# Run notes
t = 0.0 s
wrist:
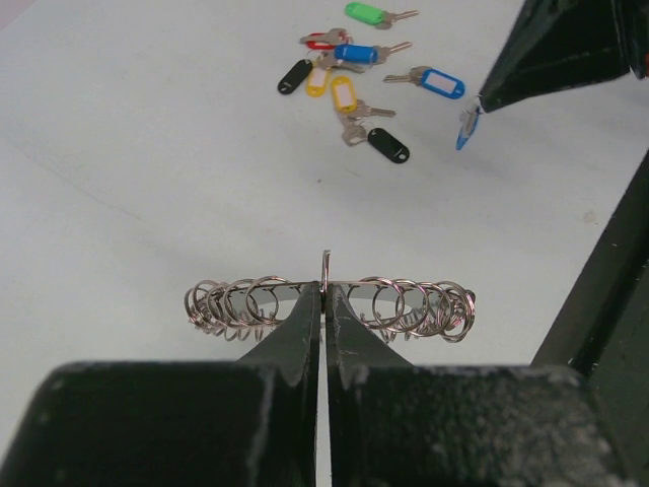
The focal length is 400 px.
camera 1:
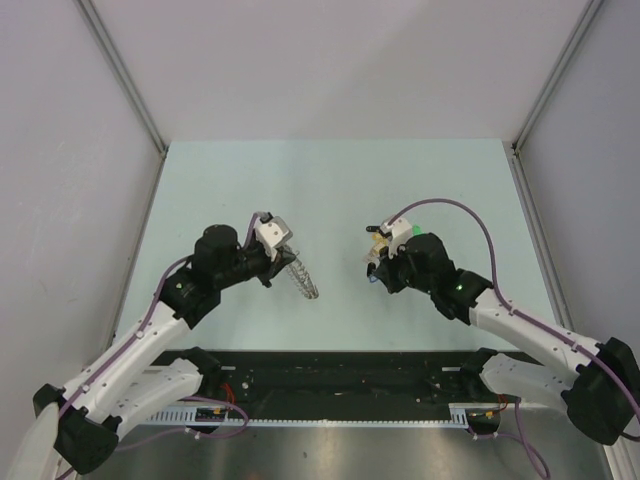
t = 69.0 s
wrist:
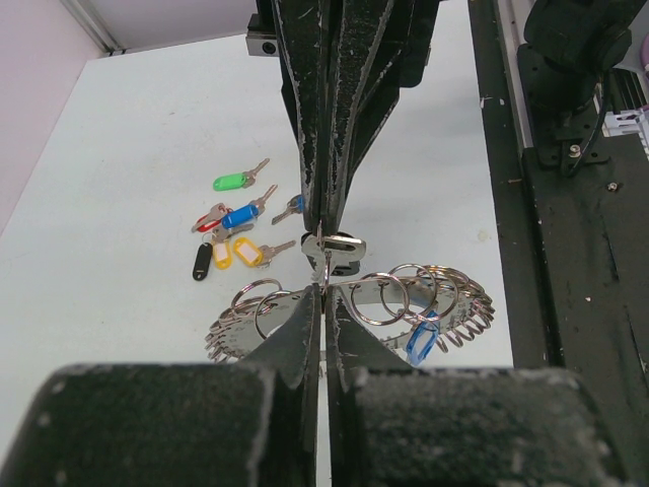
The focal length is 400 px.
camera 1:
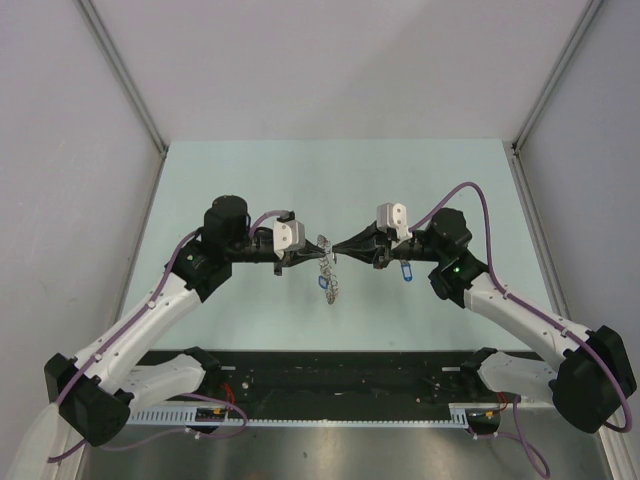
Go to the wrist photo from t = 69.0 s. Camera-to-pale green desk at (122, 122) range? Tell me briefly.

64.8 cm from the camera.

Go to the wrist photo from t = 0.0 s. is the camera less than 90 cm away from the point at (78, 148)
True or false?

true

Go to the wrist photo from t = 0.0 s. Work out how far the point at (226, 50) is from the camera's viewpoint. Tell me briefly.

Roughly 45.5 cm.

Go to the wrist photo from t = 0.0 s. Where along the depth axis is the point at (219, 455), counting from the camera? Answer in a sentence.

It's 3.0 cm away.

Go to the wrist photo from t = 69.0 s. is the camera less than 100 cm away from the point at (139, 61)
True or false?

true

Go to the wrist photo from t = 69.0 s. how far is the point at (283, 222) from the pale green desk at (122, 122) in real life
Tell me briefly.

37.0 cm or so.

